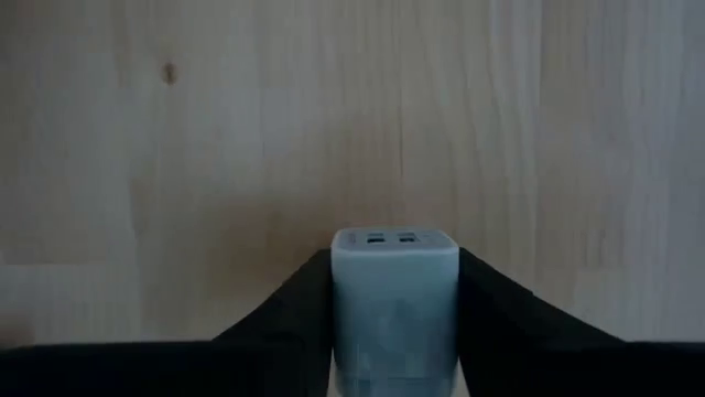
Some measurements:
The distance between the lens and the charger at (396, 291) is 3 inches.
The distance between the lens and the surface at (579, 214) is 4 inches.
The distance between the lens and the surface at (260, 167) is 4 inches.
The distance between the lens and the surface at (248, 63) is 4 inches.
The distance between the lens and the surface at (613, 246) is 4 inches.
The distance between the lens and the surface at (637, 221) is 4 inches.
